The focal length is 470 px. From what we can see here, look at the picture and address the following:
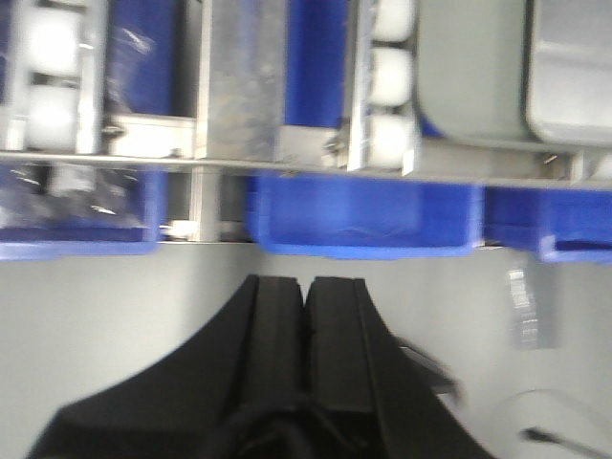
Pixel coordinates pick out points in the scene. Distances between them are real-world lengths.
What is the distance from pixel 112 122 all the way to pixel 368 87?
0.447ft

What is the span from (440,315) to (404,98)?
3.060ft

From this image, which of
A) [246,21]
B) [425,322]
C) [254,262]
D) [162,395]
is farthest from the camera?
[425,322]

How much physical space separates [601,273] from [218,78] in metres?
1.238

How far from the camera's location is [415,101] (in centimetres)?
26.7

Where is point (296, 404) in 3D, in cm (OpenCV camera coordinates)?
(0.0, 3.1, 7.5)

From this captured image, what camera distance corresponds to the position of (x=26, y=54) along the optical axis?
0.743ft

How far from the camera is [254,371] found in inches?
3.34

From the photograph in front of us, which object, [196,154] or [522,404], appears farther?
[522,404]

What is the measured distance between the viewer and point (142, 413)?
6.3 cm

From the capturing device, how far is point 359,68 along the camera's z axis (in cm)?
25.9

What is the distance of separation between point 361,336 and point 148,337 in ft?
2.998

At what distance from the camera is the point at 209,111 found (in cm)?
23.6

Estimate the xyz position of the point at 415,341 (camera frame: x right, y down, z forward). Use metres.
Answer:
(0.267, 0.296, 1.045)

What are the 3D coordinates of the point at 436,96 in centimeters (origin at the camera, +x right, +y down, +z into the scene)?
(8.1, -6.4, 27.0)

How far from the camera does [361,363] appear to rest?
8.4cm

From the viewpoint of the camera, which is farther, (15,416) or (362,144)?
(15,416)

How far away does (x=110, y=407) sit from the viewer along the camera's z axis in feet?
0.208

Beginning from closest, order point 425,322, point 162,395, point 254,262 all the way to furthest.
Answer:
point 162,395 → point 254,262 → point 425,322

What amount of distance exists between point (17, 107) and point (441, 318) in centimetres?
103.9

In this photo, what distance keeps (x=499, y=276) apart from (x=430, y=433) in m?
1.164

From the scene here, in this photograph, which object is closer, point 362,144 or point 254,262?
point 362,144

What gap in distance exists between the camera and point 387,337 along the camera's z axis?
9.4 centimetres
